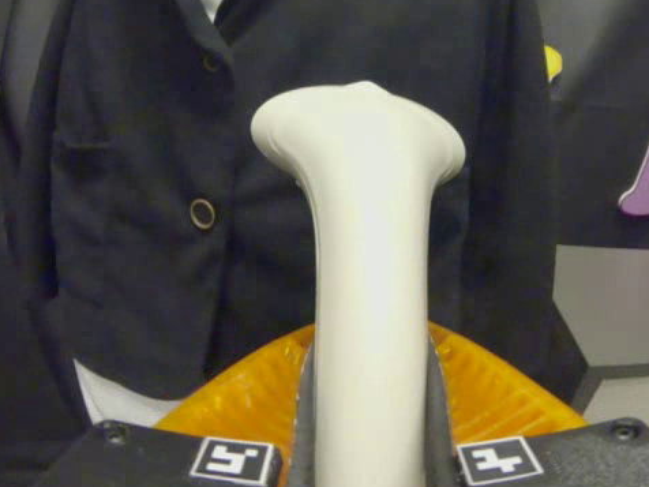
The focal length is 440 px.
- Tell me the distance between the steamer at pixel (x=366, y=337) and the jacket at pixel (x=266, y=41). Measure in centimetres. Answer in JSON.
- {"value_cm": 24.3}
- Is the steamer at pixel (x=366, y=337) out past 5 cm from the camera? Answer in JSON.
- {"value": true}
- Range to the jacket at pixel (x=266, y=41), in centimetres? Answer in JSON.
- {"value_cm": 26.8}
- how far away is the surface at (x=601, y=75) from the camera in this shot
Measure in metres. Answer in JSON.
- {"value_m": 0.620}
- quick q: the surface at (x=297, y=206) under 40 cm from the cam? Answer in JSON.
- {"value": true}
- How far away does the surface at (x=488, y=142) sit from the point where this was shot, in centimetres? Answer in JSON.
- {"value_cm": 29.4}
